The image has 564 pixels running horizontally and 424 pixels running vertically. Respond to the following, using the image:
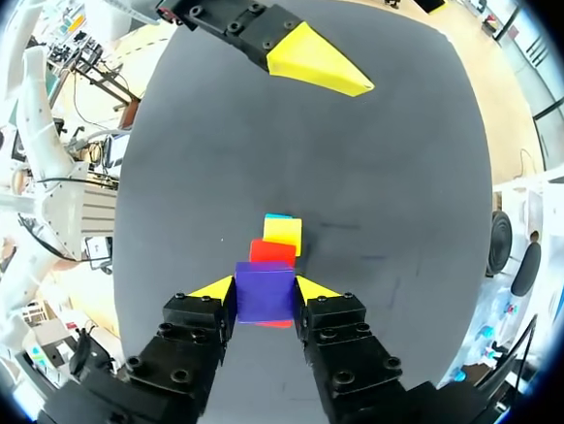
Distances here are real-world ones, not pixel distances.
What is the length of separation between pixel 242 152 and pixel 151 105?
21.8cm

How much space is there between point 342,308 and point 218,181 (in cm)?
23.1

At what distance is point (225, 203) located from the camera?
0.849 feet

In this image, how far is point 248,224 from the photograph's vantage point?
0.836 feet

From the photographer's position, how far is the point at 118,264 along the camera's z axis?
0.27 meters

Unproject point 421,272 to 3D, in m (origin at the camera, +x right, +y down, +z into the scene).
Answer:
(0.196, 0.086, 0.231)

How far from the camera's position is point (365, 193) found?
9.59 inches

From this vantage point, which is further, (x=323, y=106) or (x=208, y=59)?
(x=208, y=59)

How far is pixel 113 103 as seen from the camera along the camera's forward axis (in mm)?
1243

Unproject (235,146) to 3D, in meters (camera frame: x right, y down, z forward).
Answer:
(-0.061, -0.088, 0.261)

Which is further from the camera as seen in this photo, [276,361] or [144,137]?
[144,137]

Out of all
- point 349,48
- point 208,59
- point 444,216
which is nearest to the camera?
point 444,216

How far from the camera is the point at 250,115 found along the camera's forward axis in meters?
0.26

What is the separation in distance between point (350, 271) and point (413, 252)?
0.311 ft

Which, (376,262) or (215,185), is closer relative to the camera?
(376,262)

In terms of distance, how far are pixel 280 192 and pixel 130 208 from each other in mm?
251

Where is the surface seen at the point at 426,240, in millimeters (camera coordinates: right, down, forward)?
(203, 41, 232)

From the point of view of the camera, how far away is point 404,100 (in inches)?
9.50

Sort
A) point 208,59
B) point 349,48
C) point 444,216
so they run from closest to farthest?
point 444,216, point 349,48, point 208,59

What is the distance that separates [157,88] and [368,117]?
1.216 feet

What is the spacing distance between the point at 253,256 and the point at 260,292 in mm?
43

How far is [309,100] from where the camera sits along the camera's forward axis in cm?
25.4

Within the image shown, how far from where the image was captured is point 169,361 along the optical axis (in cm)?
4.6
